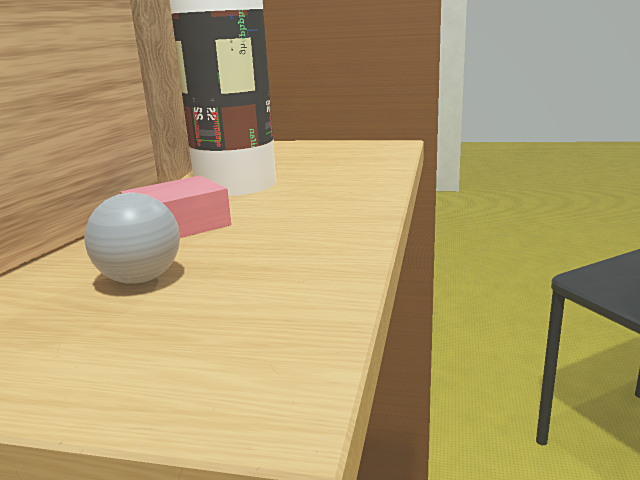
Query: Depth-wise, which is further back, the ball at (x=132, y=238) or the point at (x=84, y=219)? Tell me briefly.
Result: Probably the point at (x=84, y=219).
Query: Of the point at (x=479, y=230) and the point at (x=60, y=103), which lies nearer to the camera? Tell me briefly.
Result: The point at (x=60, y=103).
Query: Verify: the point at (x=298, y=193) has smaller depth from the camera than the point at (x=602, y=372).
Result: Yes.
